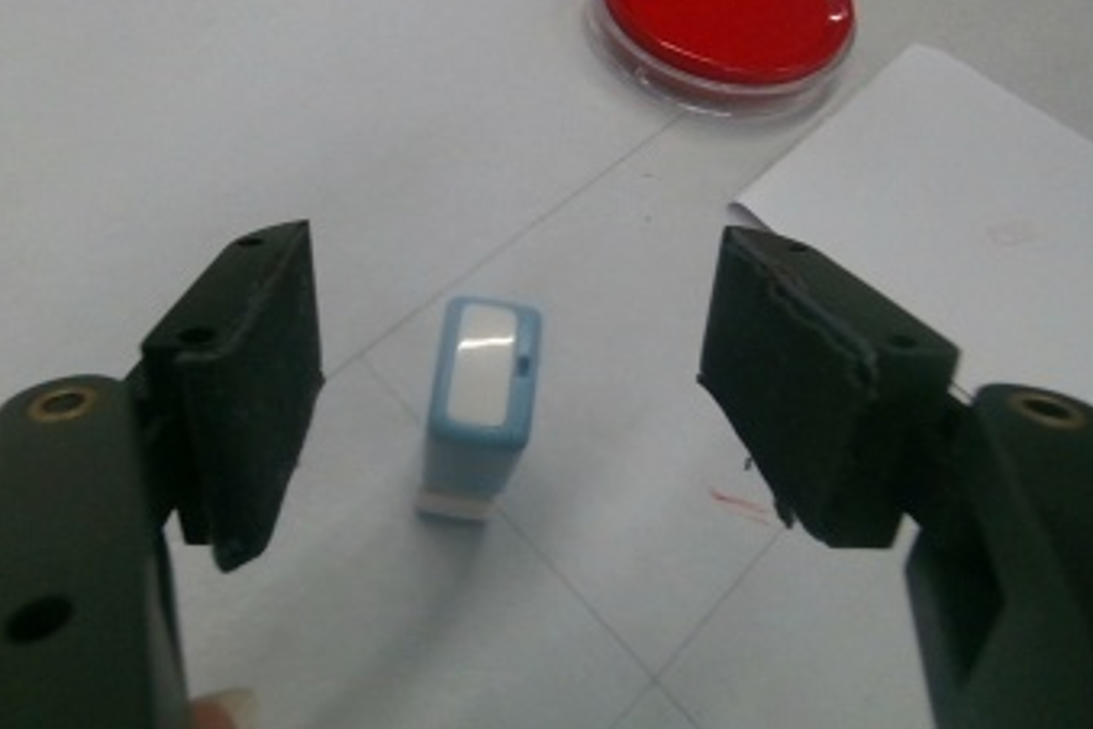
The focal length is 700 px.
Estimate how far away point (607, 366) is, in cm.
16.6
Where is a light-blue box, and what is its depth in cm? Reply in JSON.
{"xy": [478, 427], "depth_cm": 9.5}
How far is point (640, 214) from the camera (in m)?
0.19
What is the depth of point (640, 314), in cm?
17.2
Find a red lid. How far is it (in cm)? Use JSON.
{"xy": [739, 17], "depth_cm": 20.4}
